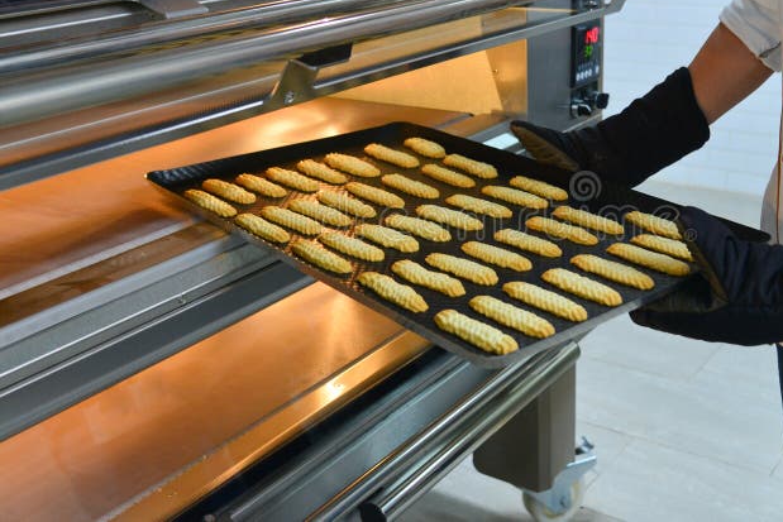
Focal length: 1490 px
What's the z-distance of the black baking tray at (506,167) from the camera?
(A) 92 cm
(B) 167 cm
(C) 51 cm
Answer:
B
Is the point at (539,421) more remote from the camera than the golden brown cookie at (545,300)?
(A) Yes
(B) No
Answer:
A
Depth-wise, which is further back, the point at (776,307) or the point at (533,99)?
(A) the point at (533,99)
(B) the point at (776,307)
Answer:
A
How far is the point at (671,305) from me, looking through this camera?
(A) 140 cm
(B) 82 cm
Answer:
A
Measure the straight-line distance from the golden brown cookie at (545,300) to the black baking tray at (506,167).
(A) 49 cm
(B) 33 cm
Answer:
B
